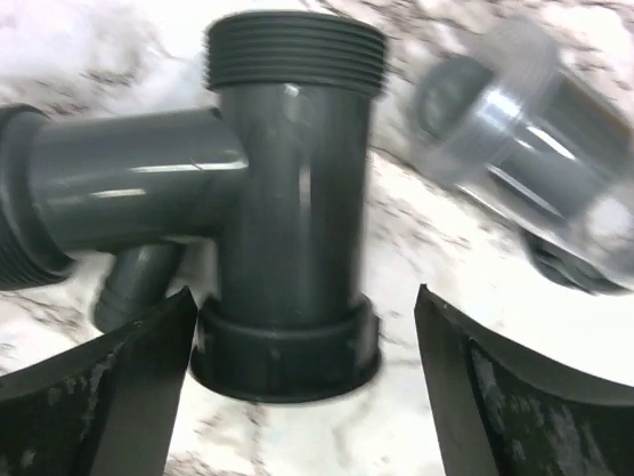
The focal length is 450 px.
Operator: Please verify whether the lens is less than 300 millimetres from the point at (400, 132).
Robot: Yes
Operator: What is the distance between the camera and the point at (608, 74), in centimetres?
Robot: About 18.3 centimetres
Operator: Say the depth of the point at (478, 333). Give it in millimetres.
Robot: About 102 millimetres
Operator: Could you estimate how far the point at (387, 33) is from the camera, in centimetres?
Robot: About 17.1 centimetres
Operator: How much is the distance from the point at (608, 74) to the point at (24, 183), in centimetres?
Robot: About 21.4 centimetres
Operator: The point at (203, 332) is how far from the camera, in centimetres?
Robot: About 13.4 centimetres
